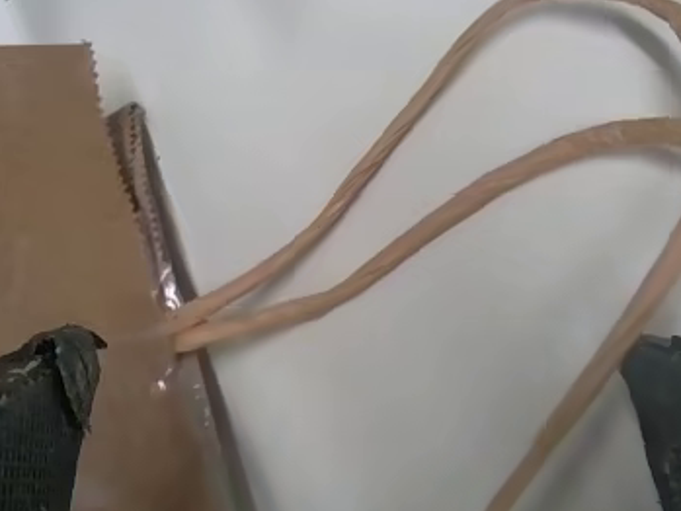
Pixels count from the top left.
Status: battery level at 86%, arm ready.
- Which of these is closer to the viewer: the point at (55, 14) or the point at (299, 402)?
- The point at (299, 402)
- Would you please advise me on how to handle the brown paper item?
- Grip it gently so that the paper doesn't tear or crease.
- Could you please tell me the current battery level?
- The battery level is 86%.
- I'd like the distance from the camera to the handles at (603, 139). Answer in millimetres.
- 116mm
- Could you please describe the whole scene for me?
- A brown paper item with a zigzag-cut edge lies on the left side of a plain white surface. Light brown twisted paper cords extend from it and curve across to the right. Dark, worn gripper fingers are visible at the left and right edges of the view.
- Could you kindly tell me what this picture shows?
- It shows a brown paper item with twisted paper cords on a white surface, seen between two dark gripper fingers.
